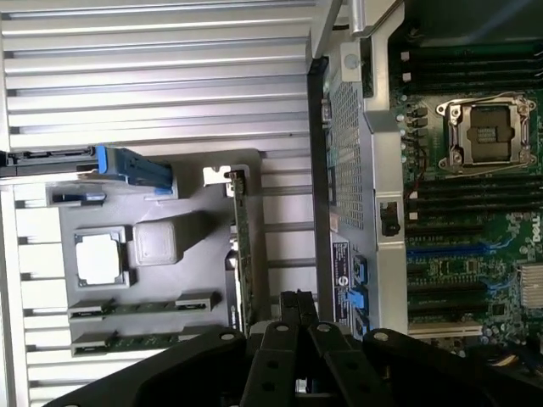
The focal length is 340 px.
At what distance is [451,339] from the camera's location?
13.48 inches

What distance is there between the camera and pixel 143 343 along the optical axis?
0.342 meters

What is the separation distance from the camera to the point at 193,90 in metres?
0.357

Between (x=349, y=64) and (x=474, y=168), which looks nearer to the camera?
(x=349, y=64)

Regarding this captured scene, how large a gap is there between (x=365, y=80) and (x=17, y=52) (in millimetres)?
376

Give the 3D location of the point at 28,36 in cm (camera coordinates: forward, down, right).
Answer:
(35.7, -18.5, -26.1)

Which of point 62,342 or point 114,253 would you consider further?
point 62,342

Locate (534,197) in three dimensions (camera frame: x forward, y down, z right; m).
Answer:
(0.337, -0.010, 0.269)

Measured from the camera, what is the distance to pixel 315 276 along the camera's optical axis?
0.361m

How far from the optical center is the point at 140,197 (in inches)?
13.82

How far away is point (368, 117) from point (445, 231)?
0.196m

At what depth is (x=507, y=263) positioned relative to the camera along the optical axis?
344 millimetres

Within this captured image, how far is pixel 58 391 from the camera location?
36.6 cm

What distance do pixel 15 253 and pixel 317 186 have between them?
0.336 metres

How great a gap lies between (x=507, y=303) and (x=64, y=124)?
1.671 feet

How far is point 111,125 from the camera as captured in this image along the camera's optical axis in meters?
0.359

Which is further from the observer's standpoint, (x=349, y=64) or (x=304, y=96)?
(x=304, y=96)
